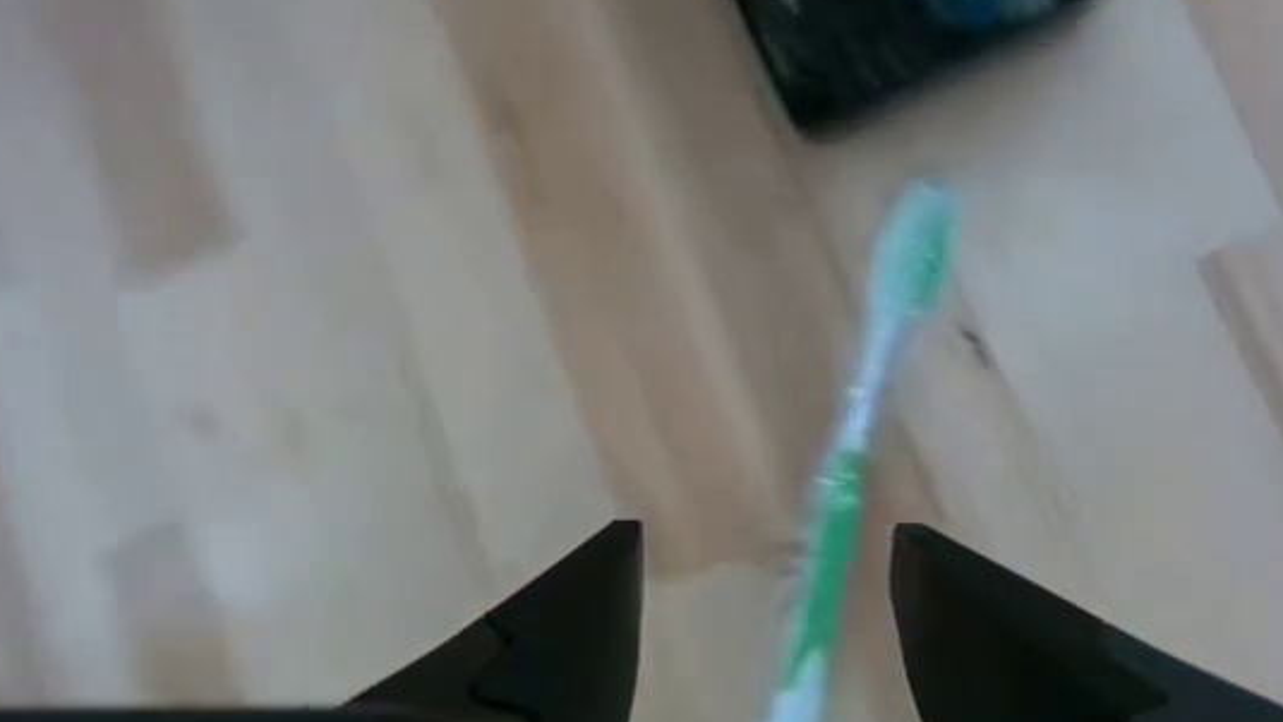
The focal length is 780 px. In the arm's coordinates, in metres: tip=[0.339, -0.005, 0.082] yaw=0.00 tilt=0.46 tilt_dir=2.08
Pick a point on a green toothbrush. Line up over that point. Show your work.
Green toothbrush: at (850, 500)
Where the gripper would land: (819, 505)
Offset right in the picture ≈ 0.007 m
Offset up in the picture ≈ 0.002 m
Picture right, in the arm's axes = (cos(yaw), sin(yaw)) = (cos(0.00), sin(0.00)) = (1.000, 0.000)
Picture up, in the arm's axes = (-sin(yaw), cos(yaw)) = (0.000, 1.000)
Move = offset right × picture right + offset up × picture up = 0.007 × (1.000, 0.000) + 0.002 × (0.000, 1.000) = (0.007, 0.002) m
New position = tip + move = (0.339, -0.005) + (0.007, 0.002) = (0.346, -0.003) m
Distance to move = √(0.007² + 0.002²) = 0.007 m
Already lined up (within 0.02 m)? 0.007 < 0.02, so yes
